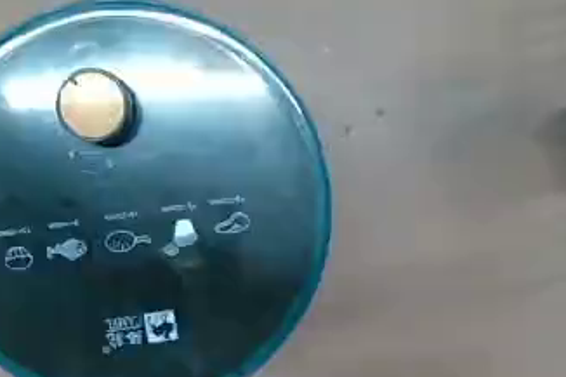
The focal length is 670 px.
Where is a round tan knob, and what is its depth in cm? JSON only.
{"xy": [96, 101], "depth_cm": 31.0}
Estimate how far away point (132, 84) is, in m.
0.327
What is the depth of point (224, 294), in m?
0.345
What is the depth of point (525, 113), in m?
0.582
